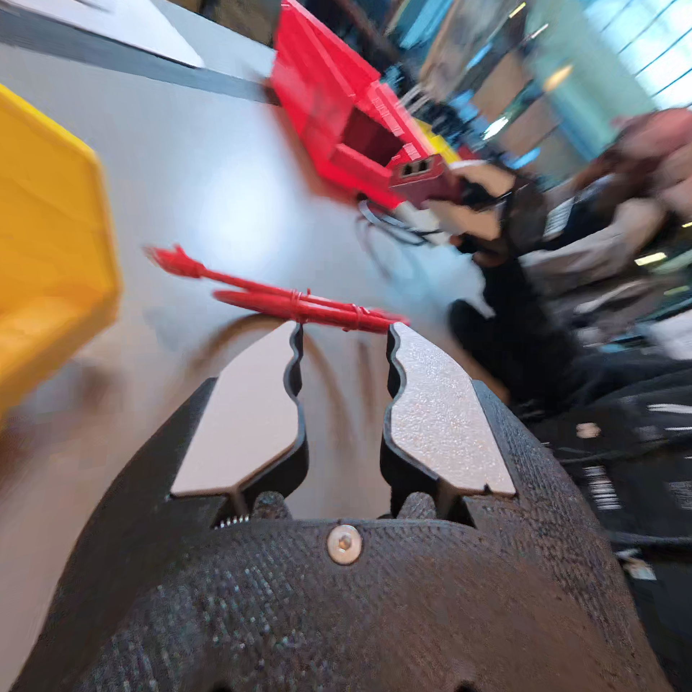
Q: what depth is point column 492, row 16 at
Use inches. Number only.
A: 41.2
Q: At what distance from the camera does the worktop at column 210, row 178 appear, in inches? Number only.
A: 11.1
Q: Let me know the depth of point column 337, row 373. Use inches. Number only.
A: 9.9
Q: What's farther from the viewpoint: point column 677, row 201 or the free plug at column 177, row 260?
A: point column 677, row 201
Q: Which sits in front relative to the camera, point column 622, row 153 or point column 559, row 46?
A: point column 622, row 153
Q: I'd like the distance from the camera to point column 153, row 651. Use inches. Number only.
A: 1.5
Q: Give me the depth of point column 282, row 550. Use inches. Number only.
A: 1.9
